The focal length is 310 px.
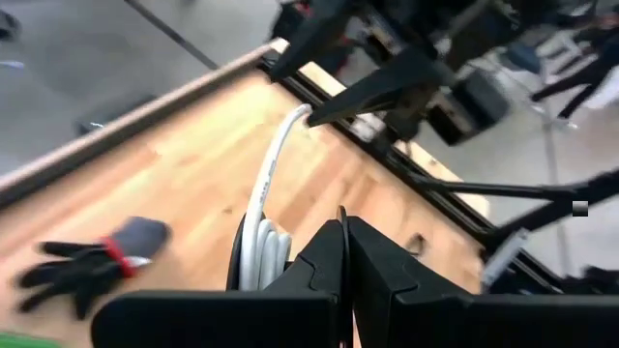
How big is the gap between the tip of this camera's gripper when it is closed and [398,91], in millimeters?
121

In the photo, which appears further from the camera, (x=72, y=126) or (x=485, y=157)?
(x=485, y=157)

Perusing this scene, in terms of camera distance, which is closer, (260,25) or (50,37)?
(50,37)

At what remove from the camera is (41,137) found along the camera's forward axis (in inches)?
45.37

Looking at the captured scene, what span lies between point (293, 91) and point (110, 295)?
59.4cm

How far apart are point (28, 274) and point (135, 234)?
0.125 m

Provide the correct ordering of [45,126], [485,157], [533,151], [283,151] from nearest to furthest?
[283,151]
[45,126]
[485,157]
[533,151]

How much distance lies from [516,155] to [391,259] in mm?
3473

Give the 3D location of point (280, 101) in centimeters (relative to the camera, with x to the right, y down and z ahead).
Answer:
(-7.6, -18.7, 77.5)

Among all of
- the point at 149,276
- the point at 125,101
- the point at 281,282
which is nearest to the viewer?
the point at 281,282

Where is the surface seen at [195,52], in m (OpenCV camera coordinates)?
(-0.663, -0.711, 1.785)

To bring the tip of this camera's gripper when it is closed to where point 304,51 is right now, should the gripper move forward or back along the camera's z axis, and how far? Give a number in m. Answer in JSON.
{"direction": "forward", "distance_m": 0.095}

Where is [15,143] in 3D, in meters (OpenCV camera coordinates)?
(-1.054, -0.118, 1.105)

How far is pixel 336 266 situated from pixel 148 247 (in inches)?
15.95

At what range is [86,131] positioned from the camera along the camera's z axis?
77.8cm

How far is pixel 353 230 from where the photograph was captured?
3.57 inches

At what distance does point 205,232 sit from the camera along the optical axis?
19.83 inches

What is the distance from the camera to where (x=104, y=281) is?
373mm

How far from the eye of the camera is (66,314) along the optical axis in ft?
1.222

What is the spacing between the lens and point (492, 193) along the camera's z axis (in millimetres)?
720

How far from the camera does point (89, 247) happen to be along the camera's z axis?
39.5 cm

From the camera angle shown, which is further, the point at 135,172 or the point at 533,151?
the point at 533,151

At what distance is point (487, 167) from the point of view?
8.494 ft

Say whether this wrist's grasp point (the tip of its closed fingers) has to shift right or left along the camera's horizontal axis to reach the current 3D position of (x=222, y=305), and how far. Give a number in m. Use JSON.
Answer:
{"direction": "left", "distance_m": 0.020}

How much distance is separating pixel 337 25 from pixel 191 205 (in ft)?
1.340

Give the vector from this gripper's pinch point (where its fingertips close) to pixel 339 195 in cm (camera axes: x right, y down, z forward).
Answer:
(5.1, 2.2, 56.1)

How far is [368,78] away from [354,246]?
13.9 centimetres
